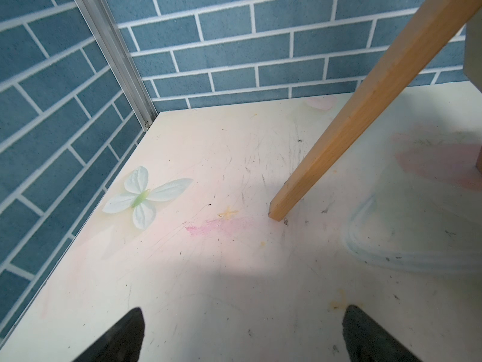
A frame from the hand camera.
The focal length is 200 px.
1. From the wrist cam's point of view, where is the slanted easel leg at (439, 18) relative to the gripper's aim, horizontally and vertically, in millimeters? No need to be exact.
Move 79 millimetres right and 110 millimetres up.
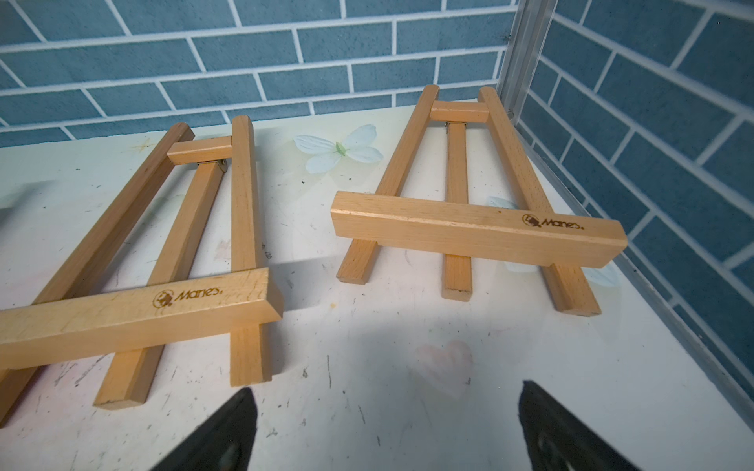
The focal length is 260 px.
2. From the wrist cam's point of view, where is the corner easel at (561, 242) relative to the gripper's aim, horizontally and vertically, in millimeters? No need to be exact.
Move 116 millimetres right and 12 millimetres up.
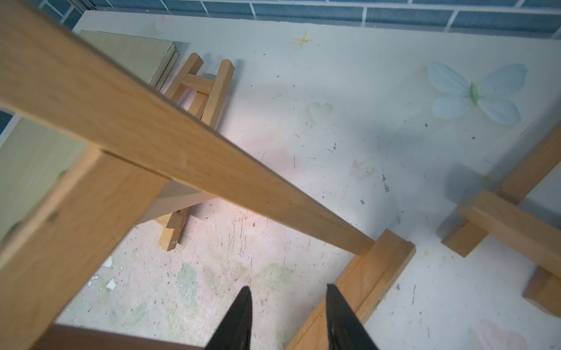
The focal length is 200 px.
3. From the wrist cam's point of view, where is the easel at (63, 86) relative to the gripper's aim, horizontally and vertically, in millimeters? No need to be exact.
Move 45 millimetres left and 86 millimetres up.
